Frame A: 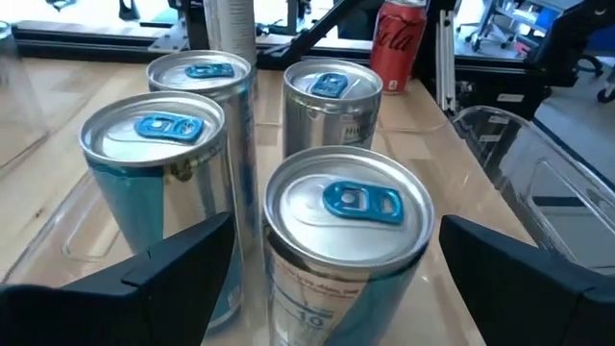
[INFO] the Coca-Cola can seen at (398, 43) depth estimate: 41.8 cm
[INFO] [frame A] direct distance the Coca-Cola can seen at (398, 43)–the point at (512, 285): 40.7 cm
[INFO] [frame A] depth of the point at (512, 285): 7.4 cm
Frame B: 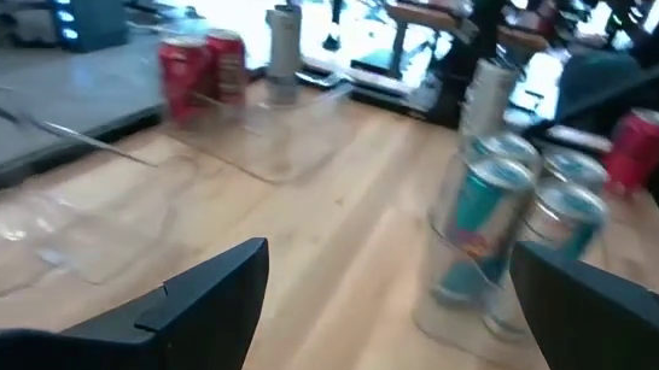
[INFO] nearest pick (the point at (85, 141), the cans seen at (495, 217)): The cans seen at (495, 217)
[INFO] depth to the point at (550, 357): 8.4 cm
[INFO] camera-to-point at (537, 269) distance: 8.9 cm
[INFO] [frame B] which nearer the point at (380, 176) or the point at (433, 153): The point at (380, 176)
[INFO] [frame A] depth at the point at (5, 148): 31.4 cm
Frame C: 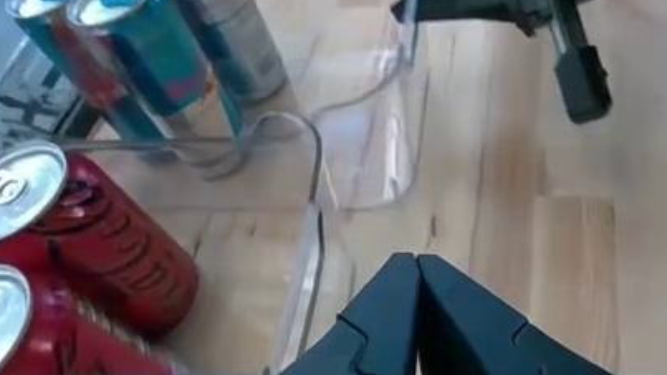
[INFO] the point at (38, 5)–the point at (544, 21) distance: 29.2 cm
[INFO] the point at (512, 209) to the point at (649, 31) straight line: 17.6 cm
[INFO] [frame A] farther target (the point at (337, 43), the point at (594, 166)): The point at (594, 166)
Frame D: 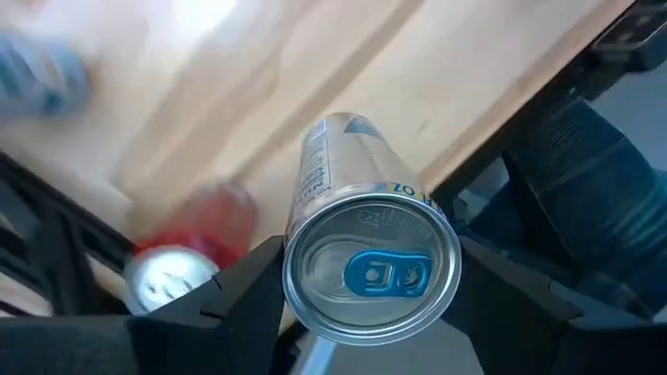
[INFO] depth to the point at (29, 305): 30.0 cm
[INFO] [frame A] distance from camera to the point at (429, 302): 22.1 cm
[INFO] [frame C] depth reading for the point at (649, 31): 36.4 cm
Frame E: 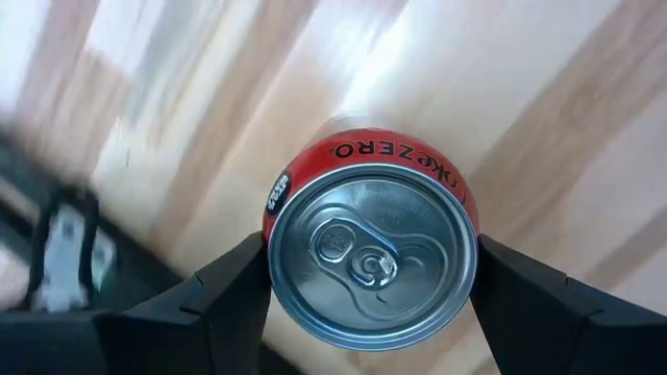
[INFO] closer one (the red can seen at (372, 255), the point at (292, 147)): The red can seen at (372, 255)
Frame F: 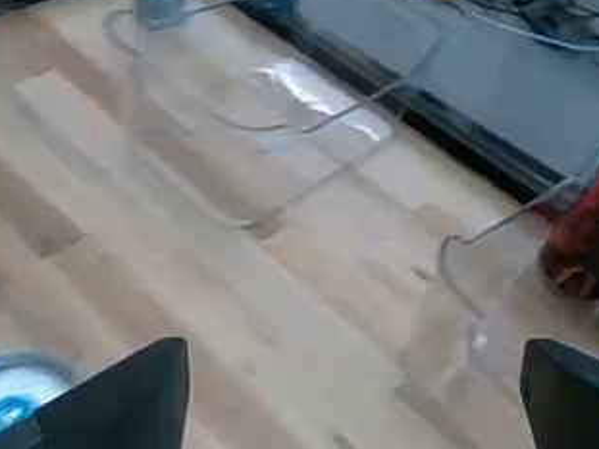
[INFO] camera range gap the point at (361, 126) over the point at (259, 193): 8.8 cm
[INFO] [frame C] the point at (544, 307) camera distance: 27.7 cm
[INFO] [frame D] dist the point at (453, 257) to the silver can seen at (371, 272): 2.3 cm
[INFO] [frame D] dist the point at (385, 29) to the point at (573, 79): 17.3 cm
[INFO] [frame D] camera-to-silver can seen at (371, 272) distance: 9.7 cm
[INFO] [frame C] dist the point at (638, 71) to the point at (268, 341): 29.6 cm
